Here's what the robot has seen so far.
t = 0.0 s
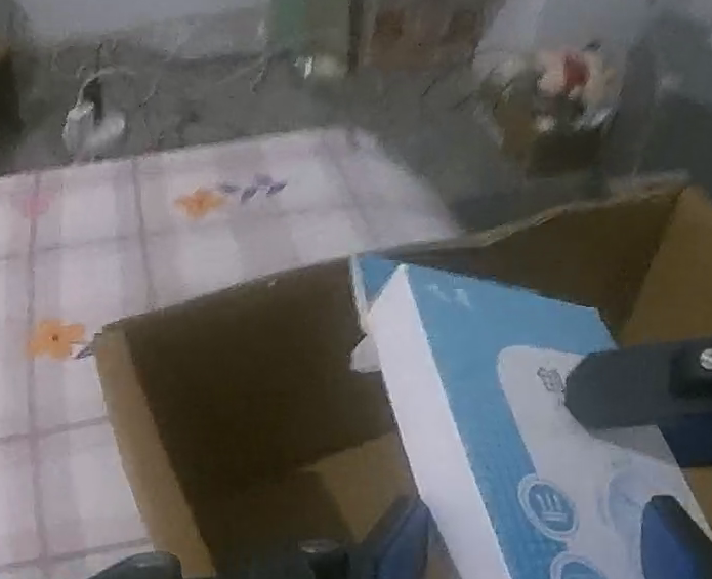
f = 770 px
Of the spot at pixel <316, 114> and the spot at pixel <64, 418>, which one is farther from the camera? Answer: spot at pixel <316, 114>
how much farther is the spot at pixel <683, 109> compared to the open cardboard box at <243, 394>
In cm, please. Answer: 62.6
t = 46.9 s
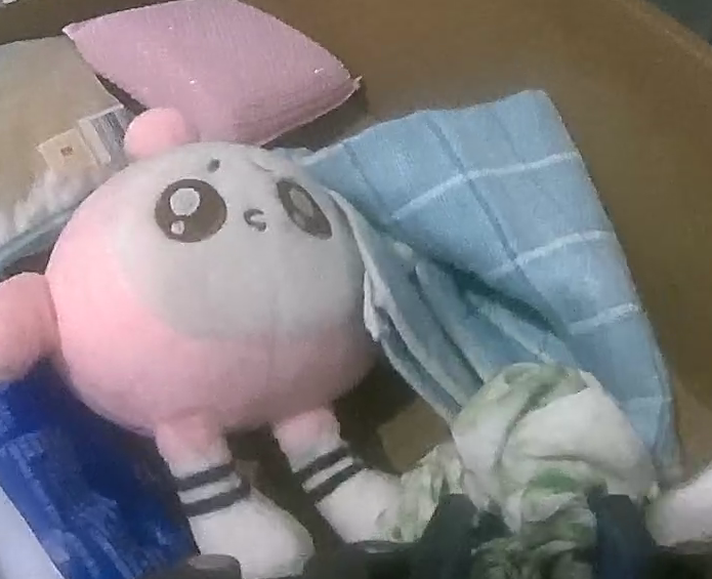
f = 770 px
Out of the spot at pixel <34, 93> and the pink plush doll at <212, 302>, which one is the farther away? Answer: spot at pixel <34, 93>
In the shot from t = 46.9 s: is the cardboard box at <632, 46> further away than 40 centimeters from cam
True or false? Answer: False.
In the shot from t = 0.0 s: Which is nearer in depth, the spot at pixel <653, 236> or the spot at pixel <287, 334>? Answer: spot at pixel <287, 334>
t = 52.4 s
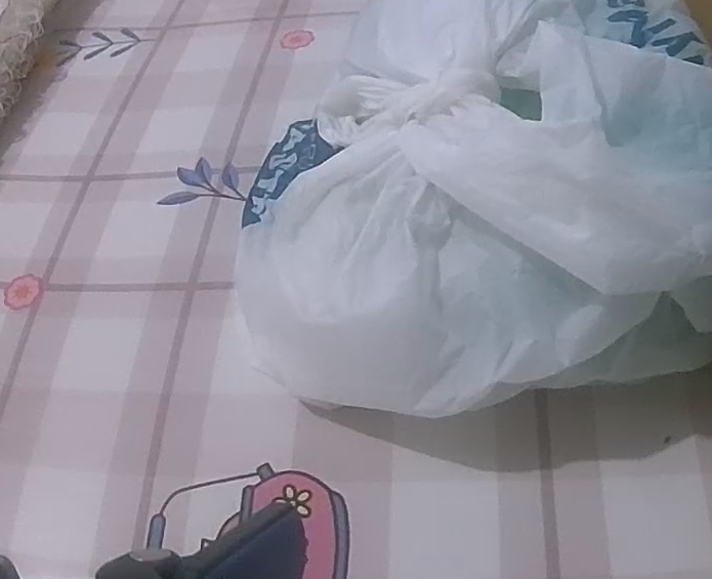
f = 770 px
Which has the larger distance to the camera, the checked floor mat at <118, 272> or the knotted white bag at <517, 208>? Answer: checked floor mat
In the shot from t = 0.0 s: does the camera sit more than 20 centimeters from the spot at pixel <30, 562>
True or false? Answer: True.
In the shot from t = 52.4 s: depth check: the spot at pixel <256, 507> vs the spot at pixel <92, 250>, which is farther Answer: spot at pixel <92, 250>
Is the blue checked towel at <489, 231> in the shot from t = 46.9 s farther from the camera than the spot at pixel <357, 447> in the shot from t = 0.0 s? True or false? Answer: False.
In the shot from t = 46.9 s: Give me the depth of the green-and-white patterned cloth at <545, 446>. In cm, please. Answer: 14.4
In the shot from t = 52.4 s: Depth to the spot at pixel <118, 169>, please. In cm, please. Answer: 39.1
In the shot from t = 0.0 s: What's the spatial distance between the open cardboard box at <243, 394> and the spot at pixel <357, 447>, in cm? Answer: 8.0
